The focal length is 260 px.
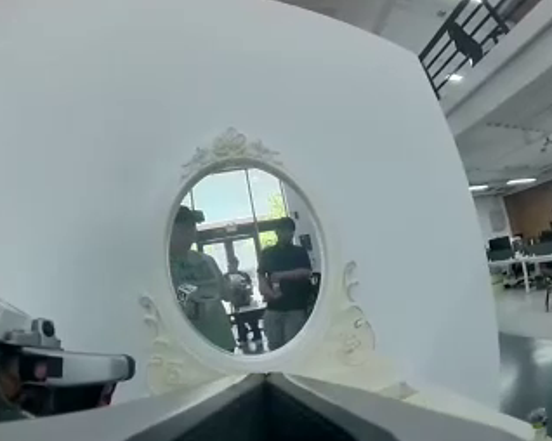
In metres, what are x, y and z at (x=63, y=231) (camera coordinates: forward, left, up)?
(0.616, 0.599, -0.022)

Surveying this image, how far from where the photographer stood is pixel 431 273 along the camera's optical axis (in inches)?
30.54

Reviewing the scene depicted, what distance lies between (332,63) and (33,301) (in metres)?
1.26

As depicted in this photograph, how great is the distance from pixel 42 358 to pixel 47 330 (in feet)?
0.23

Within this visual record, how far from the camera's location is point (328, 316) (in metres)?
0.69

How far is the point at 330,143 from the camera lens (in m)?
0.81

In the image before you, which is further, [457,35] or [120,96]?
[457,35]

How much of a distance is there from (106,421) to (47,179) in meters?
0.87

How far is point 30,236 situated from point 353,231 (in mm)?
951

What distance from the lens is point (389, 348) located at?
0.69 metres

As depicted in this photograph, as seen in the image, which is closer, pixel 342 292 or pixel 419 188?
pixel 342 292

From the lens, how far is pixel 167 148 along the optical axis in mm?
717

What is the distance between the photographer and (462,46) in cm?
240.0

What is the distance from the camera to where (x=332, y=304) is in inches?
27.28

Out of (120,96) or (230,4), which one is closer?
(120,96)

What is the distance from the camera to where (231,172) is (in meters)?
0.78

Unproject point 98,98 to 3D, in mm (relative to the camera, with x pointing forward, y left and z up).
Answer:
(710, 564, 403)
